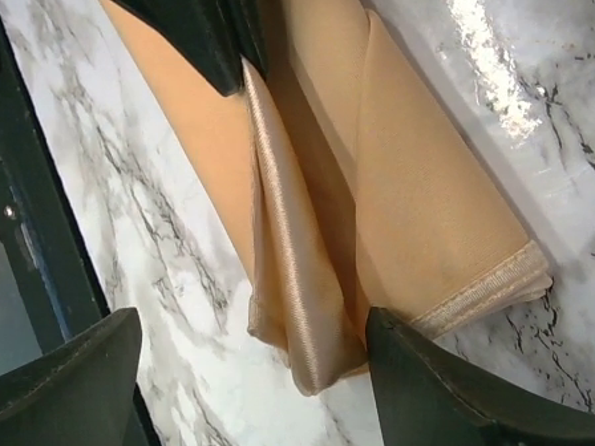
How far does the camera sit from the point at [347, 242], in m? 0.158 meters
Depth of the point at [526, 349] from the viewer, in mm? 146 millimeters
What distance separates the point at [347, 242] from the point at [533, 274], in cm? 5.3 centimeters
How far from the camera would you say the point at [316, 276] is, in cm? 14.5 centimeters
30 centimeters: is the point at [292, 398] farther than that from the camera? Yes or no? No
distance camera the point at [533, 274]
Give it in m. 0.125 meters
